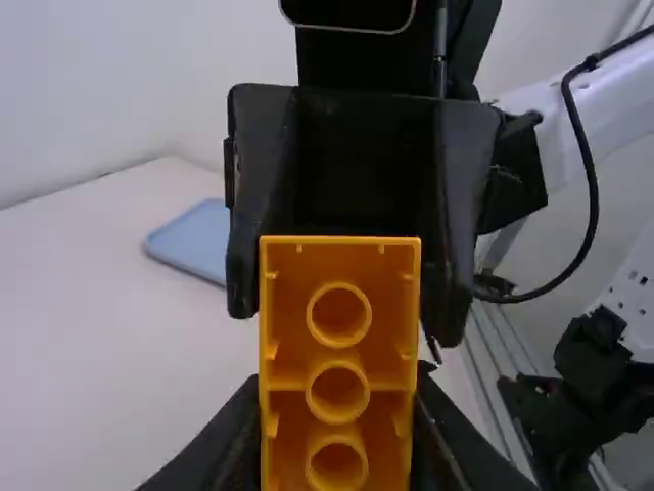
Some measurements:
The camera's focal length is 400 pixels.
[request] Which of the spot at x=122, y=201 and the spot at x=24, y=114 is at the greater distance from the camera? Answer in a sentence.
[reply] Comparing the spot at x=24, y=114 and the spot at x=122, y=201, the more distant object is the spot at x=122, y=201.
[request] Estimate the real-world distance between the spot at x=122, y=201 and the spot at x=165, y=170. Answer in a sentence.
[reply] Going straight from the spot at x=122, y=201 to the spot at x=165, y=170 covers 8.1 inches.
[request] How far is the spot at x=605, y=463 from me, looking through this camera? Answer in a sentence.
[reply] The distance from the camera to the spot at x=605, y=463 is 19.2 inches.
